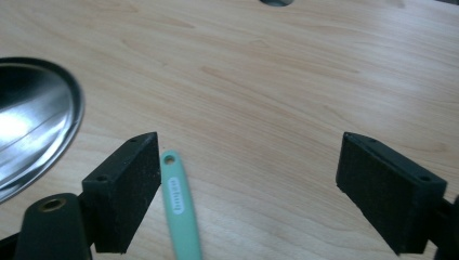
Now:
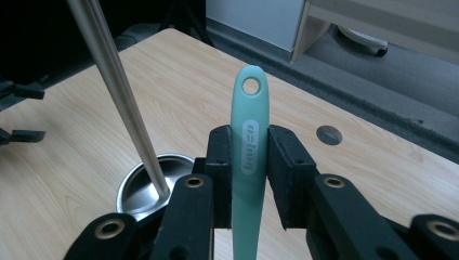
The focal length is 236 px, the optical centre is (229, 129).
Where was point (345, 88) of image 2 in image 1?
hidden
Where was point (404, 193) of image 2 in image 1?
[395, 45]
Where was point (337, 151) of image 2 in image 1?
[289, 11]
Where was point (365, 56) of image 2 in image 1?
out of view
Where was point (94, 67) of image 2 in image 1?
out of view
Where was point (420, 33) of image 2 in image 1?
out of view
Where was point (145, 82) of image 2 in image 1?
out of view
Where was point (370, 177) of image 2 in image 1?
[346, 35]
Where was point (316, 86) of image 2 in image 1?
hidden
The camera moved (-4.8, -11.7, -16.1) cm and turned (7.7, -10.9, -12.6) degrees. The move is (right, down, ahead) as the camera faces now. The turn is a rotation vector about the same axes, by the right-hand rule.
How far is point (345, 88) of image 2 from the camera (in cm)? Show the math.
Match in image 1: hidden, so can't triangulate
Depth by eye: about 144.7 cm
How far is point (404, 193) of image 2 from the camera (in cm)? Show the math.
Match in image 1: (395, 45)
Lens distortion: small
Corrected for the turn = (395, 45) rotated by (-7.7, 10.9, 12.6) degrees = (480, 116)
Parallax in y = 116 - 193 = -77 px
Pixels from centre = 116 - 129 = -13 px
Depth = (focal length * move down - pixels from centre * move ahead) / parallax = (236 * (-11.7) - (-13) * (-16.1)) / (-77) = (-2761.2 - 209.3) / (-77) = -2970.5 / (-77) = 38.6 cm
